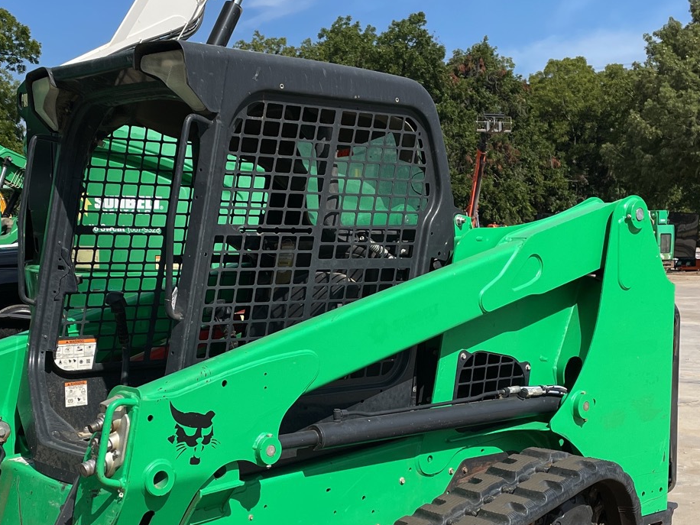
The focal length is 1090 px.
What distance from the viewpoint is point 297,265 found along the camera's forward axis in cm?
364

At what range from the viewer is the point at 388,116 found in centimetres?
385

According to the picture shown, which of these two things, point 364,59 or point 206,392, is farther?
point 364,59

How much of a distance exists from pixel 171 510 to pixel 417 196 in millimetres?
1516

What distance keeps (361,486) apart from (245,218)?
981mm

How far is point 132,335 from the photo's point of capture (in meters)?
4.14

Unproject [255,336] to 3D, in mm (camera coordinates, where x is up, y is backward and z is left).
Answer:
(-245, -3590, 312)

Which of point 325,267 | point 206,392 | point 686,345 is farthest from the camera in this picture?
point 686,345

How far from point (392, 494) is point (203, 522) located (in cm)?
80

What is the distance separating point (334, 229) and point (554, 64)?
199ft

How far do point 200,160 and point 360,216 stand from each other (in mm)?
715

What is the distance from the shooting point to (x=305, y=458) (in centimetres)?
351

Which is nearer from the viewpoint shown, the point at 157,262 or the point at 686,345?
the point at 157,262

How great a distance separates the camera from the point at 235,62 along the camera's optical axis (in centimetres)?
332

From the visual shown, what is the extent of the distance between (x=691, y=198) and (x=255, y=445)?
46.1 metres

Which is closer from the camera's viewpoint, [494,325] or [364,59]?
[494,325]

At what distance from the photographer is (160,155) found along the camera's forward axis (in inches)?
162

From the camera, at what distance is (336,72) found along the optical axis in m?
3.66

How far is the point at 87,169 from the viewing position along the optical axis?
13.3 feet

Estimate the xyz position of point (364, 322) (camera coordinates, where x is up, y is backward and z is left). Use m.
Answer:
(-0.19, -3.41, -0.05)

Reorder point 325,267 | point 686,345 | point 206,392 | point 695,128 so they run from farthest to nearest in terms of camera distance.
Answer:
1. point 695,128
2. point 686,345
3. point 325,267
4. point 206,392

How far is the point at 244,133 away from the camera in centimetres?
346

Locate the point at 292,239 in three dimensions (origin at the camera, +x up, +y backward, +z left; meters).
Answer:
(0.07, -3.64, 0.19)
